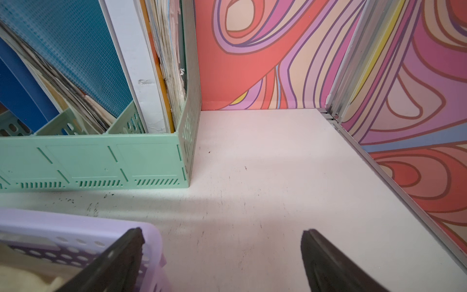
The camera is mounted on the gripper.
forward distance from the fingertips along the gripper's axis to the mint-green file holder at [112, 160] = 11.5 centimeters.
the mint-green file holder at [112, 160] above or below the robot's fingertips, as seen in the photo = Above.
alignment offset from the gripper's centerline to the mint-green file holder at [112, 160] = Left: 14.7 centimeters, then down: 2.1 centimeters.
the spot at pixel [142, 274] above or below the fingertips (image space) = Below.
